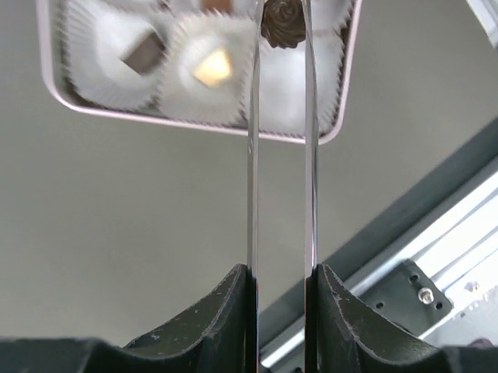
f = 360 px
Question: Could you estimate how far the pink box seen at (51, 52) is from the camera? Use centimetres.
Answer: About 21.1cm.

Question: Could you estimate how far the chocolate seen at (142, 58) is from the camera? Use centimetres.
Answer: About 24.5cm.

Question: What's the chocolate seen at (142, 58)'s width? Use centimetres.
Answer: 1.8cm, roughly.

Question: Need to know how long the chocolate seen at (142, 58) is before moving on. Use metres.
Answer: About 0.028m.

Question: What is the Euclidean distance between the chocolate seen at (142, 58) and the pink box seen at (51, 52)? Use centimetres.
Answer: That's roughly 5.4cm.

